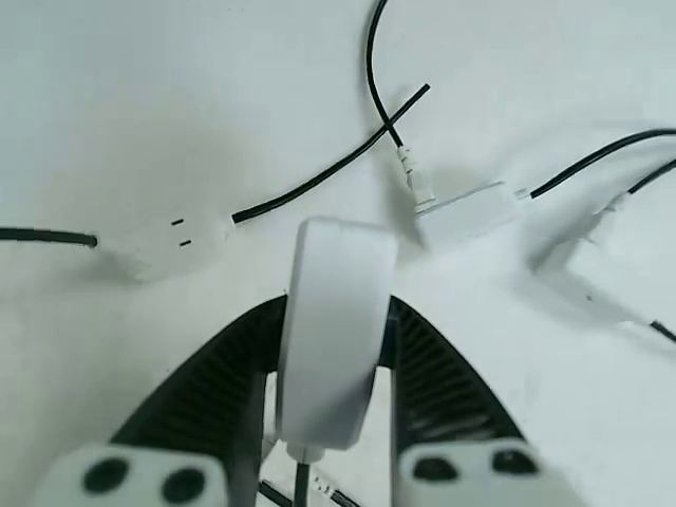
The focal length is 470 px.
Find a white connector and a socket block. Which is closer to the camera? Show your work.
White connector: pixel (333, 337), depth ≈ 11.4 cm
Socket block: pixel (168, 244), depth ≈ 23.7 cm
Compare the depths: 11.4 < 23.7
Closer: white connector
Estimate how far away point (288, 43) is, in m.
0.274
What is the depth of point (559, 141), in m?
0.269
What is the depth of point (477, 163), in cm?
26.7
